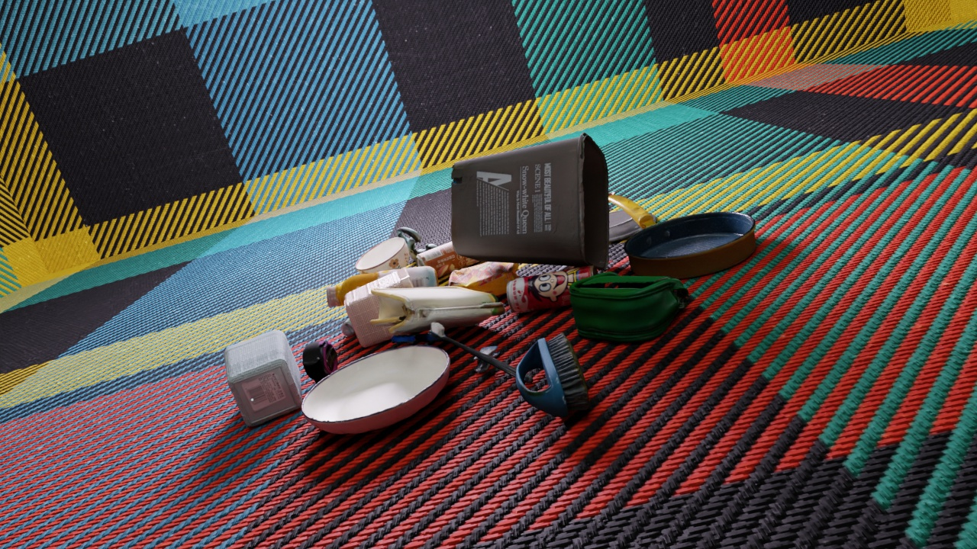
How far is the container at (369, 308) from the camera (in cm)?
112.6
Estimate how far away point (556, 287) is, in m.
1.010
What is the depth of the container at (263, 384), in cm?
97.3
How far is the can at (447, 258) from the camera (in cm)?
137.1
